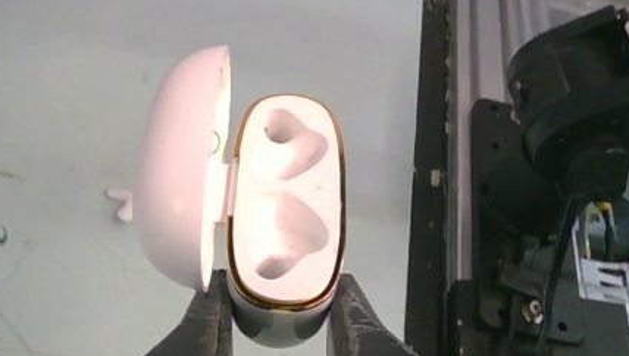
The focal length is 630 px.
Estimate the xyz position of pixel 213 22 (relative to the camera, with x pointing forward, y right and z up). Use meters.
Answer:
(0.523, -0.083, 0.127)

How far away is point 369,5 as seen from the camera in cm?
57.6

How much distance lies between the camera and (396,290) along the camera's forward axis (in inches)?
15.86

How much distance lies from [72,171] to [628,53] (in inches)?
13.29

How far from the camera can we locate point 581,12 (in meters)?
0.620

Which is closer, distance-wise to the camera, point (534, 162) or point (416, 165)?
point (534, 162)

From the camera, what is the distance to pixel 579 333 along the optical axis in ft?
1.305

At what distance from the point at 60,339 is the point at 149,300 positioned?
5.3 centimetres

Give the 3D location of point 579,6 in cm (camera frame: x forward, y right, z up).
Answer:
(62.7, 25.8, 16.6)

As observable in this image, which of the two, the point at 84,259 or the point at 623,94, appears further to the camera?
the point at 84,259

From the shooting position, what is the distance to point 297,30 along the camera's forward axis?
537mm

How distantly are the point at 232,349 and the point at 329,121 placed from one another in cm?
6.0

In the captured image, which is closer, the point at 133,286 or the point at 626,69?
the point at 626,69

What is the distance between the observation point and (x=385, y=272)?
410 millimetres

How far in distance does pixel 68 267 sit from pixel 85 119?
0.116 m

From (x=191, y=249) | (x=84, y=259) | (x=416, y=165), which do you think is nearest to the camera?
(x=191, y=249)

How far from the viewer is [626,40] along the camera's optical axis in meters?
0.340

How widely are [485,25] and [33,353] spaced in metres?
0.460

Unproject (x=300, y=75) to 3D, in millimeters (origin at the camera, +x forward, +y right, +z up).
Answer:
(504, -11, 80)

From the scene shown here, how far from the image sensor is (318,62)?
51.7 centimetres

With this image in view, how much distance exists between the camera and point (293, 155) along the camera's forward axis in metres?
0.135

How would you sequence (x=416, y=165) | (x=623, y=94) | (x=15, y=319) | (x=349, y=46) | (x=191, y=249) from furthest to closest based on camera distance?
(x=349, y=46)
(x=416, y=165)
(x=15, y=319)
(x=623, y=94)
(x=191, y=249)

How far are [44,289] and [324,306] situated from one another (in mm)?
293
